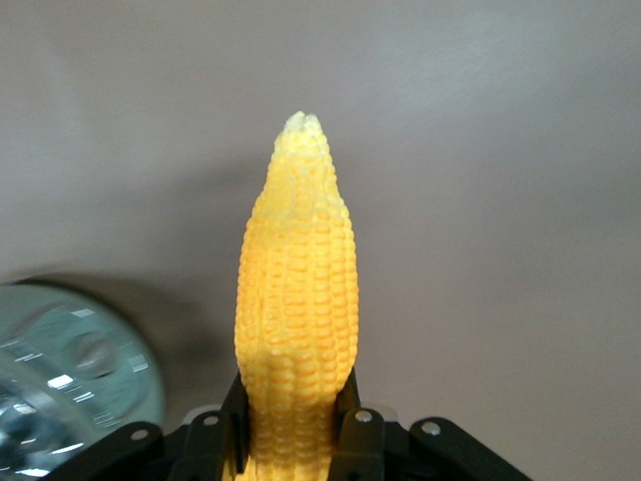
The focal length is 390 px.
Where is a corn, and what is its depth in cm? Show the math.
Location: (296, 308)
Edges: (237, 295), (358, 298)
Size in pixels = √((358 − 237)² + (298 − 295)²) = 121 px
Real size ≈ 4.1 cm
Distance from the camera = focal length × real size ÷ size in pixels = 390 × 4.1 ÷ 121 = 13.2 cm
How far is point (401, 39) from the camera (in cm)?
32.4
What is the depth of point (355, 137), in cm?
35.0
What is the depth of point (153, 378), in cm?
41.3
